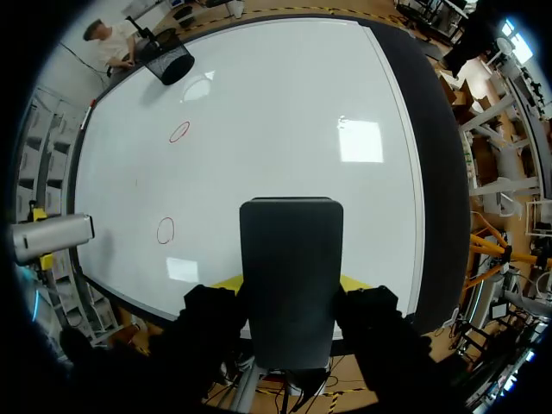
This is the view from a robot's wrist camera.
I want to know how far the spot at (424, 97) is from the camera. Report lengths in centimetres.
20.2 cm
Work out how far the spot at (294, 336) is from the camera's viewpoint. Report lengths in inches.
3.2 in
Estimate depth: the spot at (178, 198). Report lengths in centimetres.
22.7 cm
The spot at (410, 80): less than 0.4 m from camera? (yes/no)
yes
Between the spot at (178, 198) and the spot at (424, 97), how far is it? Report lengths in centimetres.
43.5 cm
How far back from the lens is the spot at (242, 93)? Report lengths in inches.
8.8 in
